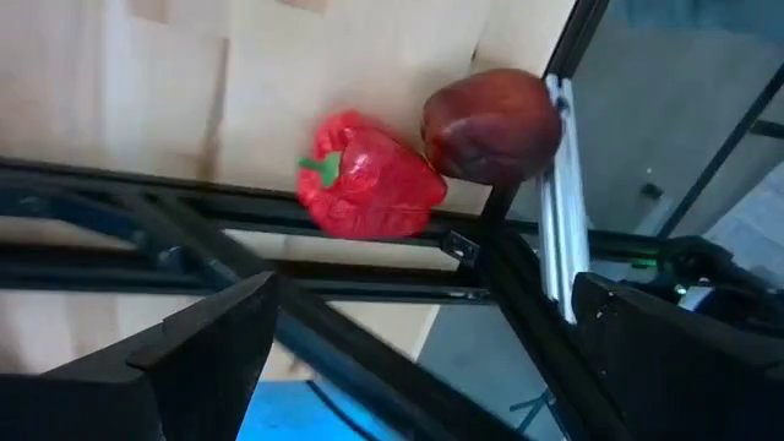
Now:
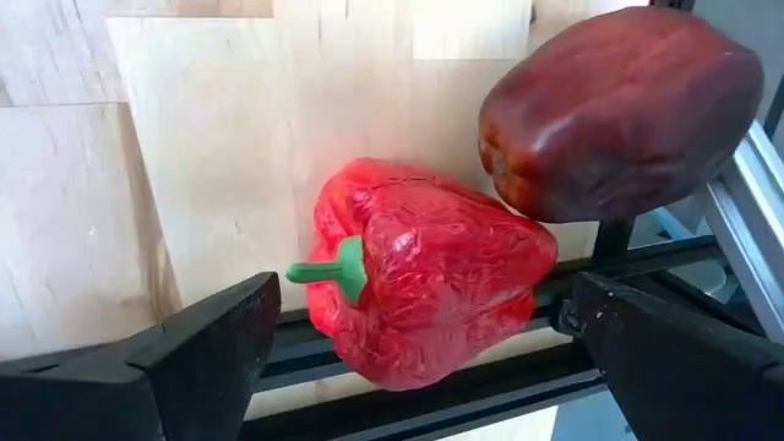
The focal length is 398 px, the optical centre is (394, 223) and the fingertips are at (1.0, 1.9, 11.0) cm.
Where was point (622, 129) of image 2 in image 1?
[488, 134]
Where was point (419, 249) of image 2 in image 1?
[369, 163]
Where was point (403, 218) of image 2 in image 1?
[366, 146]
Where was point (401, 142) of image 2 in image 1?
[379, 107]
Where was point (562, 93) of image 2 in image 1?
[467, 106]
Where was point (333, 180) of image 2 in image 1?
[334, 117]
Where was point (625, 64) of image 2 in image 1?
[498, 101]
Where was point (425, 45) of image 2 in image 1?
[407, 55]
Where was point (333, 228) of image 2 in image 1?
[325, 145]
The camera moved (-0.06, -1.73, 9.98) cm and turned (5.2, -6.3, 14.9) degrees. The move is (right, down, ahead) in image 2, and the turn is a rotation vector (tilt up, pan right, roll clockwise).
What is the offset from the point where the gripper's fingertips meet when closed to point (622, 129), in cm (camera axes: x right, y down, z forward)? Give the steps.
Same point in image 1: (488, 134)
Lens distortion: small
Corrected for the turn = (488, 134) rotated by (-5.2, 6.3, -14.9) degrees = (511, 142)
Disparity in x = 511 − 622 = -111 px
Pixels from centre = 511 − 394 = 117 px
Depth = (focal length × move right − pixels from centre × move ahead) ÷ disparity = (398 × (-0.06) − 117 × 9.98) ÷ (-111) = (-23.88 − 1167.66) ÷ (-111) = -1191.54 ÷ (-111) = 10.7 cm
Right of the camera = (x − centre x) × depth ÷ focal length = (622 − 394) × 10.7 ÷ 398 = 6.1 cm
Down from the camera = (y − centre y) × depth ÷ focal length = (129 − 223) × 10.7 ÷ 398 = -2.5 cm
From the fingertips = (right, down, depth) − fingertips = (6.1, -2.5, 10.7) − (1.0, 1.9, 11.0) = (5.1, -4.4, -0.3) cm
Between the fingers? no
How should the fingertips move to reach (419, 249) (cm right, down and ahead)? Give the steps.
Same point in image 1: (369, 163)
Lens distortion: small
Corrected for the turn = (369, 163) rotated by (-5.2, 6.3, -14.9) degrees = (403, 202)
Disparity in y = 202 − 249 = -47 px
Pixels from centre = 202 − 223 = -21 px
Depth = (focal length × move down − pixels from centre × move ahead) ÷ disparity = (398 × (-1.73) − (-21) × 9.98) ÷ (-47) = (-688.54 − (-209.58)) ÷ (-47) = -478.96 ÷ (-47) = 10.2 cm
Right of the camera = (x − centre x) × depth ÷ focal length = (419 − 394) × 10.2 ÷ 398 = 0.6 cm
Down from the camera = (y − centre y) × depth ÷ focal length = (249 − 223) × 10.2 ÷ 398 = 0.7 cm
From the fingertips = (right, down, depth) − fingertips = (0.6, 0.7, 10.2) − (1.0, 1.9, 11.0) = (-0.4, -1.2, -0.8) cm
Between the fingers? maybe
